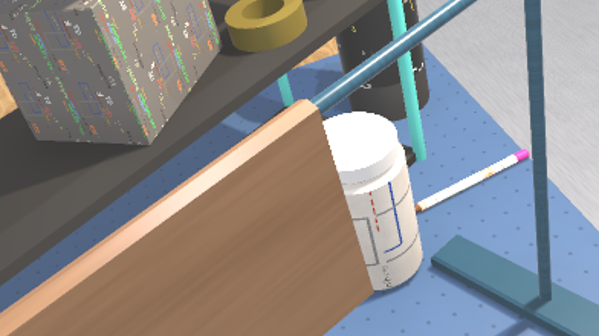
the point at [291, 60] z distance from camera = 490 millimetres
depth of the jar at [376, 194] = 476 millimetres
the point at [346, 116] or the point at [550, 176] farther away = the point at [550, 176]
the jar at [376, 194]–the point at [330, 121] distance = 65 millimetres
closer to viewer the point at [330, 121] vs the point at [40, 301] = the point at [40, 301]
